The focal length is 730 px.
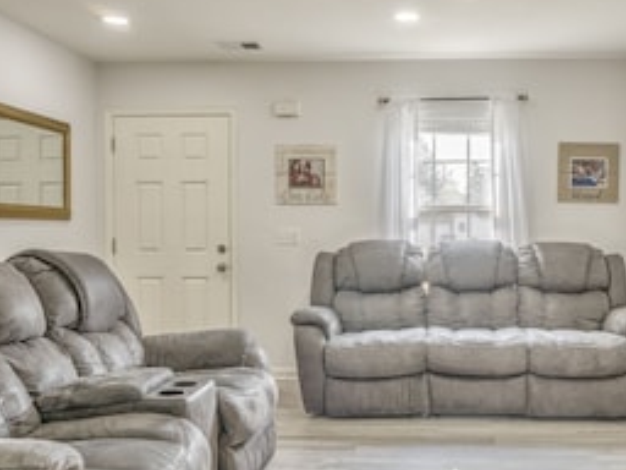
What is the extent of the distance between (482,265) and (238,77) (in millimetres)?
2261

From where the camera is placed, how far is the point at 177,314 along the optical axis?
18.3 feet

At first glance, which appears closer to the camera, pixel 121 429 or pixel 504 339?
pixel 121 429

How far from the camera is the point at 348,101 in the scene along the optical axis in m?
5.39

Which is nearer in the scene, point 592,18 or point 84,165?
point 592,18

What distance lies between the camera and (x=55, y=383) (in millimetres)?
2744

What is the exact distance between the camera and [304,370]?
4.43m

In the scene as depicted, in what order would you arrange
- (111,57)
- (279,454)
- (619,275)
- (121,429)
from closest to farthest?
(121,429) < (279,454) < (619,275) < (111,57)

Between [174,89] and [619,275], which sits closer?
[619,275]

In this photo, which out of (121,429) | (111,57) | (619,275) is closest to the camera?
(121,429)

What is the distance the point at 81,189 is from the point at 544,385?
3.43m

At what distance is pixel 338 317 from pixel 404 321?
1.46 ft

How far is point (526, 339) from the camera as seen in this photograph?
14.2 feet

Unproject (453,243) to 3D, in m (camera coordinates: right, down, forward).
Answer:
(1.00, 0.06, 5.01)

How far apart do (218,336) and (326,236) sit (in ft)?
6.67

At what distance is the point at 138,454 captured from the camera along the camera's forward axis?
217 cm

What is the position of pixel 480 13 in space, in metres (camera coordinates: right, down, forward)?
(0.97, -1.26, 4.12)

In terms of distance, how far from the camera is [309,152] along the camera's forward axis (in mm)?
5435

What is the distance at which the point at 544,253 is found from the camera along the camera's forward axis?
483 centimetres

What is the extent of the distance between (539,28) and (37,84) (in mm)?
3142

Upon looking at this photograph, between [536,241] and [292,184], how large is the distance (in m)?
1.83

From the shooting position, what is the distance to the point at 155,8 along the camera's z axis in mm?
4274

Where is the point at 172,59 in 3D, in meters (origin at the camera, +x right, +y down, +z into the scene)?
(-0.99, -1.27, 5.54)
